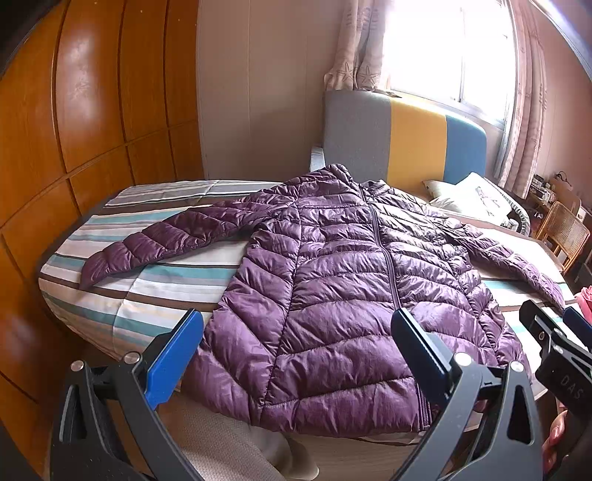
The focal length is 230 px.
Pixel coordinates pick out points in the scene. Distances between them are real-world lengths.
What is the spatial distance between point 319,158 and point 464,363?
101.4 cm

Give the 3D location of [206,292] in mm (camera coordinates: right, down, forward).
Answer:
(-128, 63, 309)

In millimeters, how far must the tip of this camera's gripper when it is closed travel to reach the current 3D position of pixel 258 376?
111

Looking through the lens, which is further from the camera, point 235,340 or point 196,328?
point 235,340

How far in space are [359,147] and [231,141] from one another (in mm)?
939

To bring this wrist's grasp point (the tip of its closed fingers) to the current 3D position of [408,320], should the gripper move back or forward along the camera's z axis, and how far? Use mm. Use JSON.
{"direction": "back", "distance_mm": 42}

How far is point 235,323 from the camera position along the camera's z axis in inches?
9.20

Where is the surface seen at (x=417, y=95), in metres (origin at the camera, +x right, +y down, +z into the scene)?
(0.831, -1.043, 1.127)

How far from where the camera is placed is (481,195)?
2.570 ft

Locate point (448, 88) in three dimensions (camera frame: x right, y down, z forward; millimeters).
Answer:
(1093, -1136, 1040)

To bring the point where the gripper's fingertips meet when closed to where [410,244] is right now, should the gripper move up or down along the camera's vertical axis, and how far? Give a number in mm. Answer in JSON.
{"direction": "up", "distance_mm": 42}

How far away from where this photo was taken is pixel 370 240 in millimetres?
385

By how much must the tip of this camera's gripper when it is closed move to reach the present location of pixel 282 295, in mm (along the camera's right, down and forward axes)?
(-15, 23, 147)

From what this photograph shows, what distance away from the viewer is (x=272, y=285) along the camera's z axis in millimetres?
291

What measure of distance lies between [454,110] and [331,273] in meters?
1.701

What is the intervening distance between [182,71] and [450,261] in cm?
171.1

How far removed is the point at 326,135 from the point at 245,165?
740mm

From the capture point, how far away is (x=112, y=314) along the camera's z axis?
258 mm

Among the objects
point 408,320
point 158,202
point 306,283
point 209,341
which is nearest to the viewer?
point 408,320

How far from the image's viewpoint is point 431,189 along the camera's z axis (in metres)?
1.039

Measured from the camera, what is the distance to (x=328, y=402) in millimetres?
169

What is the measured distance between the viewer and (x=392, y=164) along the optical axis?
43.48 inches

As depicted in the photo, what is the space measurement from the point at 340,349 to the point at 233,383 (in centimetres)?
11.0

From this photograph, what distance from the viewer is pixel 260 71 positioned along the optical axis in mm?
1161

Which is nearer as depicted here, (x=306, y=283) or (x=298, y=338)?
(x=298, y=338)

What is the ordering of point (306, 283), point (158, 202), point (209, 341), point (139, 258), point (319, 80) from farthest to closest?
1. point (319, 80)
2. point (158, 202)
3. point (139, 258)
4. point (306, 283)
5. point (209, 341)

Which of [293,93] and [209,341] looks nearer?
[209,341]
